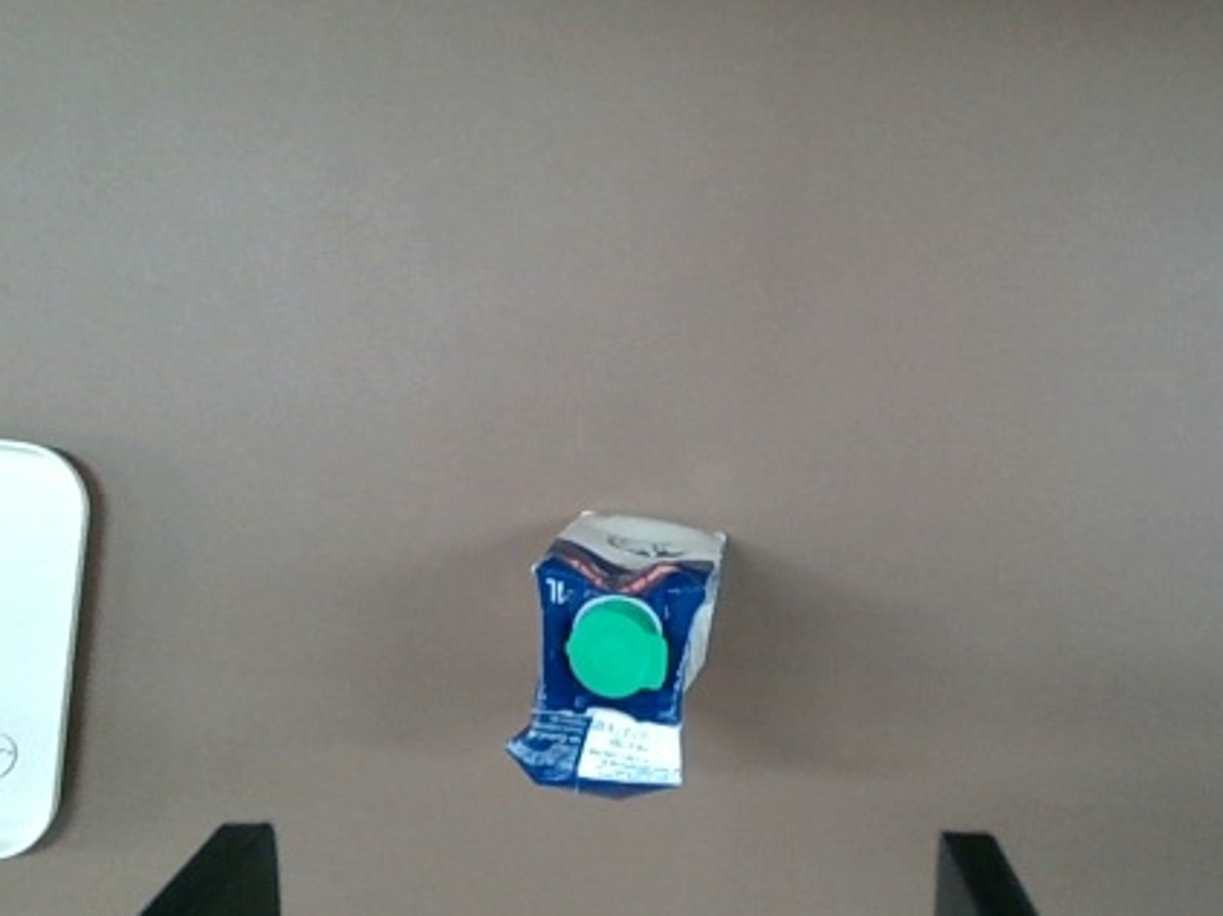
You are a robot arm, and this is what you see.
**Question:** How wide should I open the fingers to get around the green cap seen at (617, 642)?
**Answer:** The green cap seen at (617, 642): about 3.2 centimeters.

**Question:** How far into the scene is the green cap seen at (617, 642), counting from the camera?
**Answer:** 38.4 centimeters.

